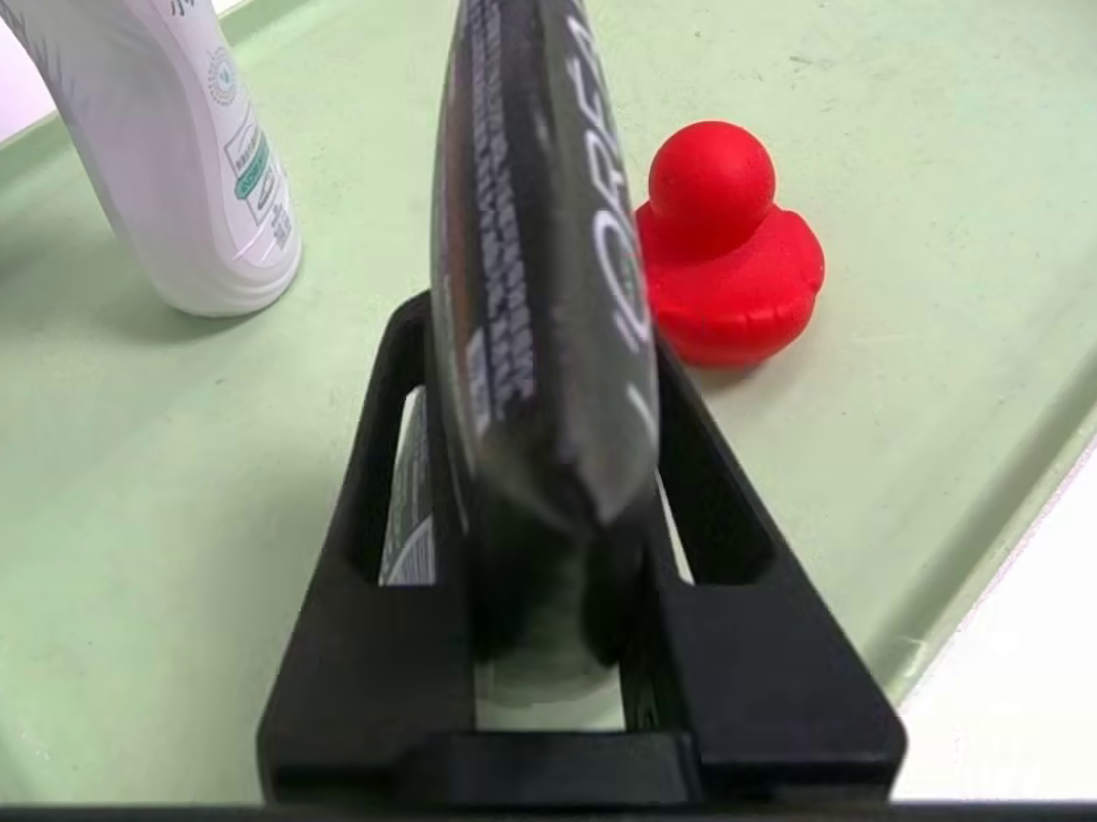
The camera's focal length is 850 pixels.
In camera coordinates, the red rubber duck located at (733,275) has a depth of 17.9 centimeters.
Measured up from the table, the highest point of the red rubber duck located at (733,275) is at 4.6 centimeters.
